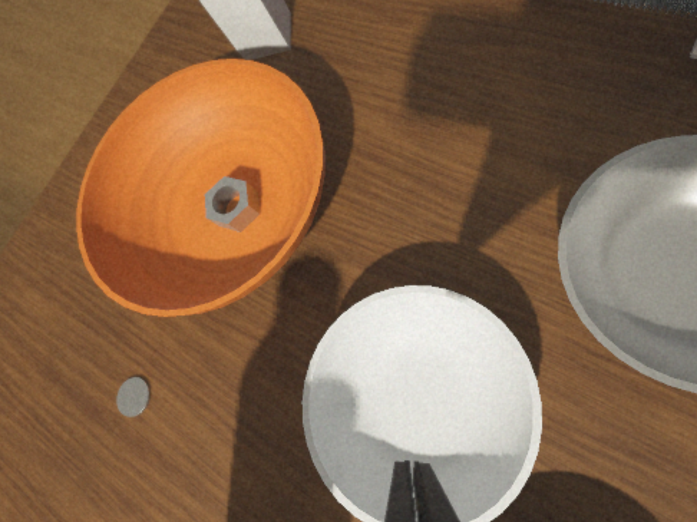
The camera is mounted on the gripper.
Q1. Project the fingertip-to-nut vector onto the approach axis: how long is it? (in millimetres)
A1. 143

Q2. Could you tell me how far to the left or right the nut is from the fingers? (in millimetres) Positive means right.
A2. -98

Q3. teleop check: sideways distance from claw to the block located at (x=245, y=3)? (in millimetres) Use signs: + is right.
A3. -85

